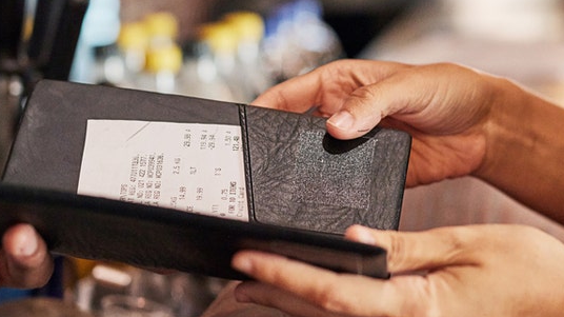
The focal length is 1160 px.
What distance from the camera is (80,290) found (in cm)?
130

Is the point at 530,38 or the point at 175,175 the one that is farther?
the point at 530,38

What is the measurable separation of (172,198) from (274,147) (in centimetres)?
9

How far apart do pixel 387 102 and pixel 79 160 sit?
276 millimetres

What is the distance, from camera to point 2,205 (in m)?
0.78

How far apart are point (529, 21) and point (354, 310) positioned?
2.68 metres

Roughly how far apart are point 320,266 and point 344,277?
0.02 m

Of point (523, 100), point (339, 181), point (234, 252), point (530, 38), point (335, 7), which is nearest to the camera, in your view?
point (234, 252)

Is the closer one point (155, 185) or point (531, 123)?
point (155, 185)

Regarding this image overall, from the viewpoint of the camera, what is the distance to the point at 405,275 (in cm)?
79

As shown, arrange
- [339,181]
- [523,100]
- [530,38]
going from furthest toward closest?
[530,38] > [523,100] > [339,181]

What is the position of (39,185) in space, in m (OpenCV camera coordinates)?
(-0.18, 0.02, 0.88)

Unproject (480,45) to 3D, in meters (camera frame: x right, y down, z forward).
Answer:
(0.47, -0.27, 2.73)

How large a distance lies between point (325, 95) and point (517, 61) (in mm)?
1467

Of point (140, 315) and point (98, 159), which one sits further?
point (140, 315)

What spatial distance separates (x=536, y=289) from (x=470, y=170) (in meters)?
0.42

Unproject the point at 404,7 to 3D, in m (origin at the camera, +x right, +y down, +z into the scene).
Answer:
(0.46, -0.56, 4.30)

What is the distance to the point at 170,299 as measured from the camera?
126cm

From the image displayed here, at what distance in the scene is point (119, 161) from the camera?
2.91 ft

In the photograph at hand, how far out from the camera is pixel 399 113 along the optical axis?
3.58ft

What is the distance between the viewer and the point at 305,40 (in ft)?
11.0

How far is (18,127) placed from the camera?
89cm

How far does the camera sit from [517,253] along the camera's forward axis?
2.62 ft
